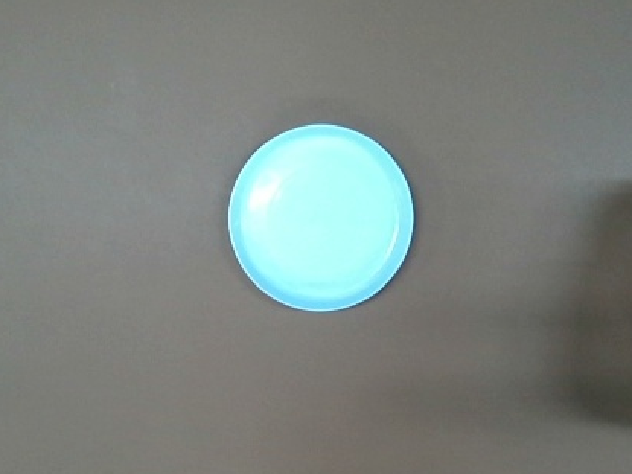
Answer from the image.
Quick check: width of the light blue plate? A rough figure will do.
19 centimetres
